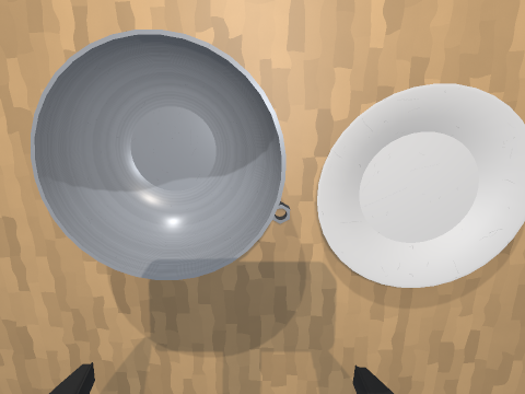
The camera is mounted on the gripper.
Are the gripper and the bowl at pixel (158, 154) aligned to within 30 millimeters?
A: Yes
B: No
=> B: No
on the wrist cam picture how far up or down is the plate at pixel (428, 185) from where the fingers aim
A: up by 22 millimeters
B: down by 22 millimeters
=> A: up by 22 millimeters
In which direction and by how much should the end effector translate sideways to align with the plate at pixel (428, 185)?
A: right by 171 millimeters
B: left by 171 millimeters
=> A: right by 171 millimeters
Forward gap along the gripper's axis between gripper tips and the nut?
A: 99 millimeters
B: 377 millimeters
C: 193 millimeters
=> C: 193 millimeters
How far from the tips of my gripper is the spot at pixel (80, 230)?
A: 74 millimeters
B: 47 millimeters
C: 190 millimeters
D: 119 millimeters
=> C: 190 millimeters
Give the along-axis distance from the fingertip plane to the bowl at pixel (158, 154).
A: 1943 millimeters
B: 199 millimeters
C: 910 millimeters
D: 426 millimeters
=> B: 199 millimeters
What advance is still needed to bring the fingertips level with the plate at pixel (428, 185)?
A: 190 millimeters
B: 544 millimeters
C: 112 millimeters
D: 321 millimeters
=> A: 190 millimeters
